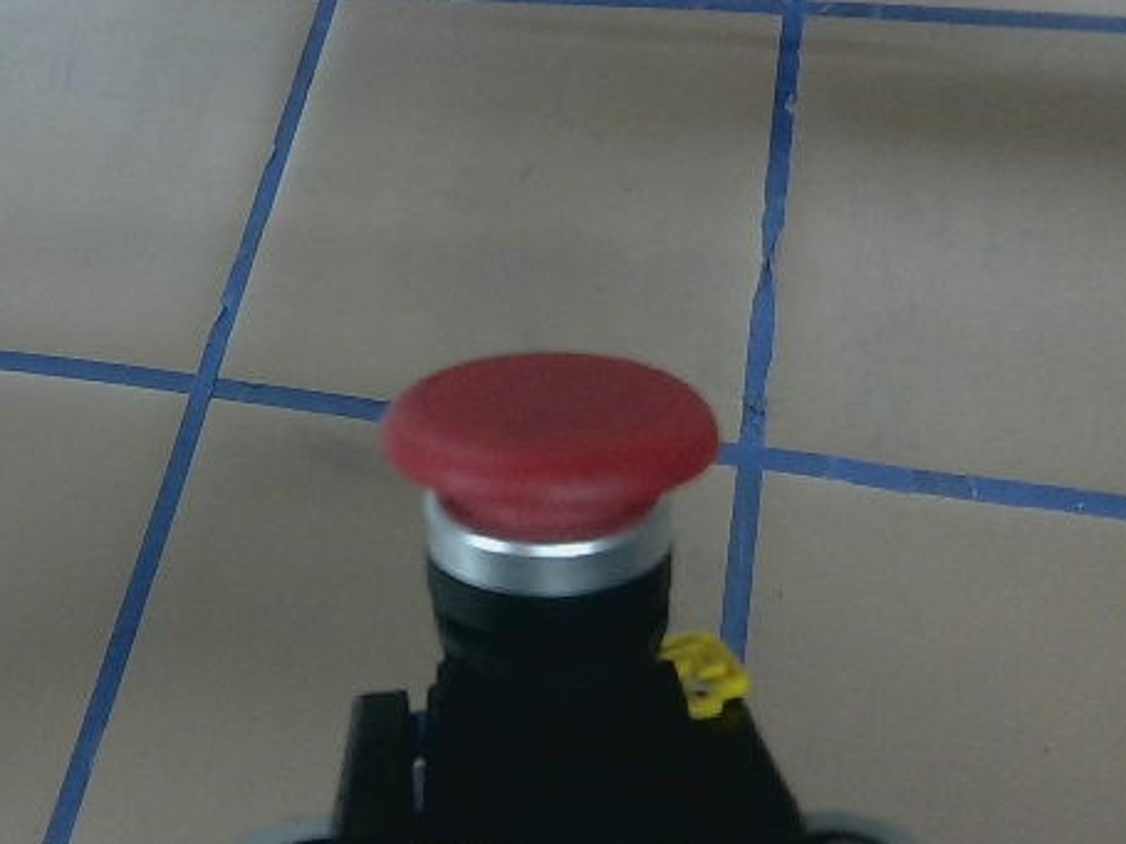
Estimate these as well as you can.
What gripper opening do I need for the red cap, in cm? 3.7 centimeters.
How far away from the viewer does the red cap sit, in cm? 12.5 centimeters.
